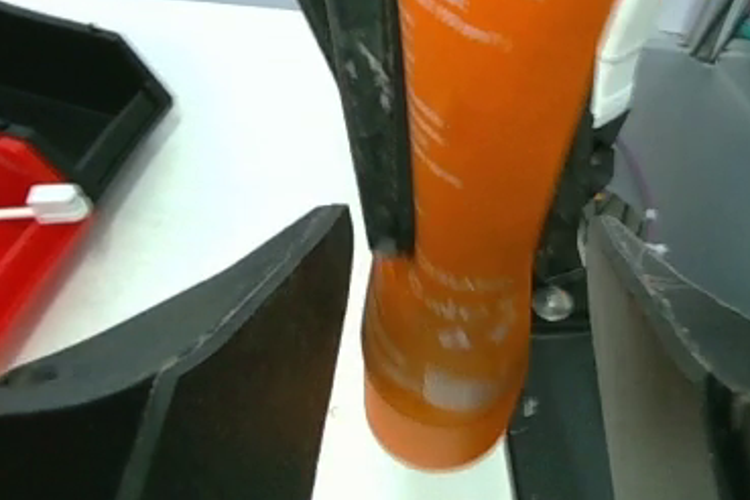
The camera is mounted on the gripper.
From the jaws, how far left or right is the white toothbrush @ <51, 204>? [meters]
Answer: 0.262 meters to the left
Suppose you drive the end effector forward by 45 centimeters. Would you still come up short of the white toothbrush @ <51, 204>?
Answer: no
